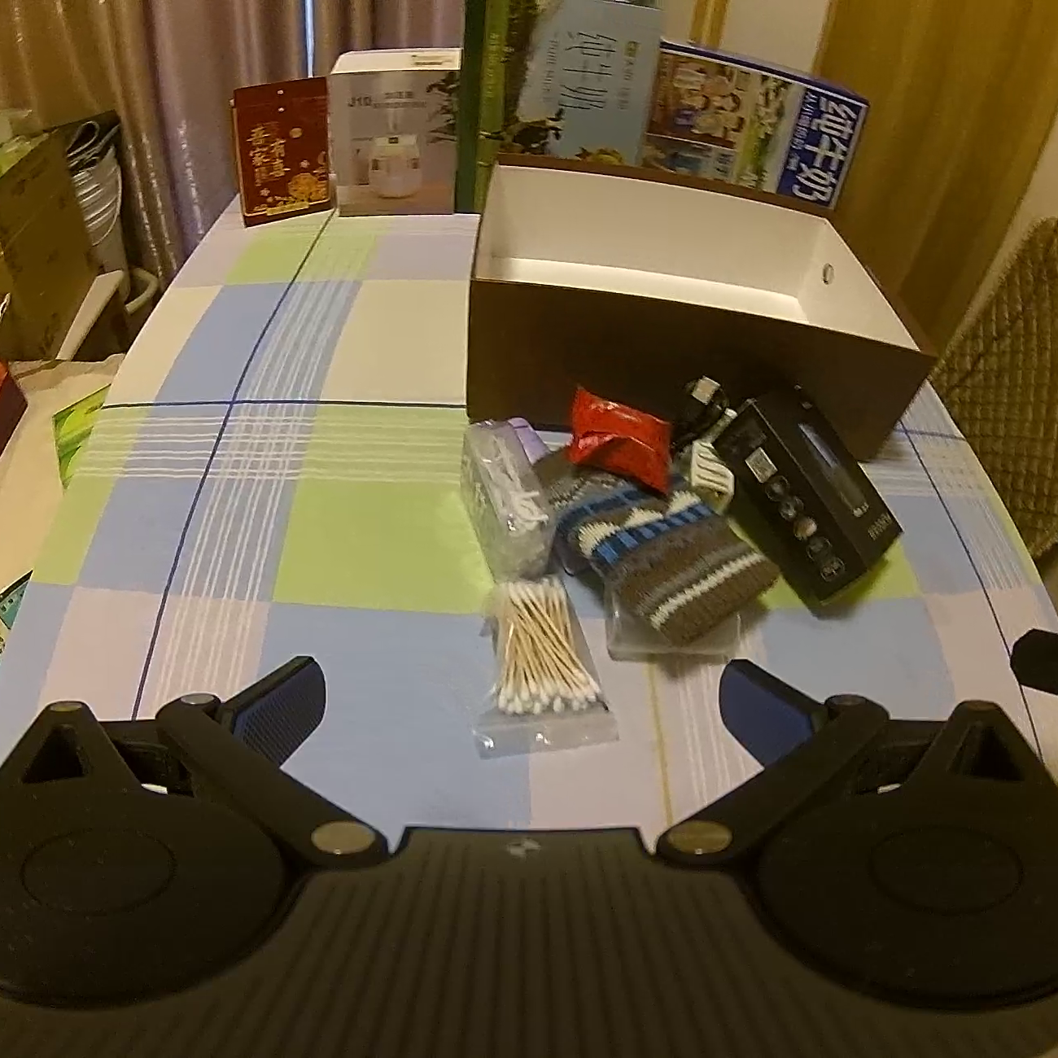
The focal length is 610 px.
I need the width of the red packet.
A) 0.7 cm B) 3.9 cm C) 1.3 cm D) 2.2 cm
B
what depth is the striped knit sock at
A) 31.5 cm B) 17.4 cm
A
how long the red packet is?
A) 2.0 cm B) 6.3 cm C) 3.6 cm
B
Depth comparison between the black product box at (810, 496) and the brown open box at (667, 360): which is farther?
A) the black product box B) the brown open box
B
